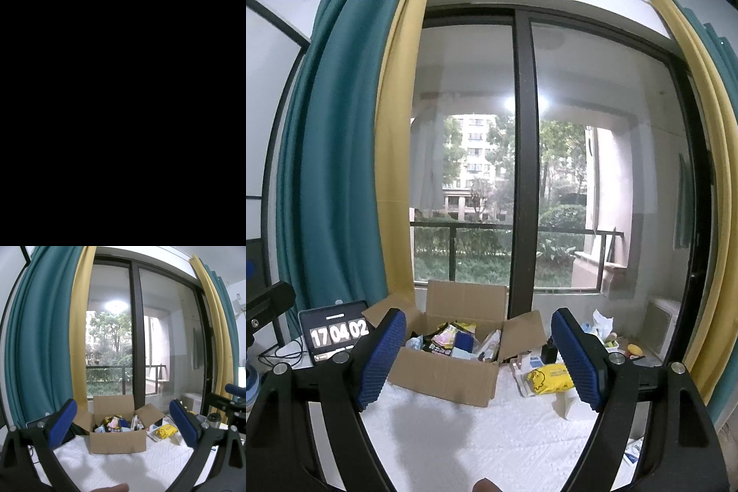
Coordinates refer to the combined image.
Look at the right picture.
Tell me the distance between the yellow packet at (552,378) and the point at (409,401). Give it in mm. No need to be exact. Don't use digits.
Three hundred fifty-six millimetres
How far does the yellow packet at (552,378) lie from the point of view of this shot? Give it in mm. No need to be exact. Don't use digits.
Four hundred ninety-six millimetres
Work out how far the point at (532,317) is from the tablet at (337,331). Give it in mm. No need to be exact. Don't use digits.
Five hundred ninety-one millimetres
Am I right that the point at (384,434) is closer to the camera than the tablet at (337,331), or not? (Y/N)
Y
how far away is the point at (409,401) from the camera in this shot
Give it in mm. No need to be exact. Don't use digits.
Four hundred fifty-three millimetres
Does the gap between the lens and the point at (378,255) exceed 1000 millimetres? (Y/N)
N
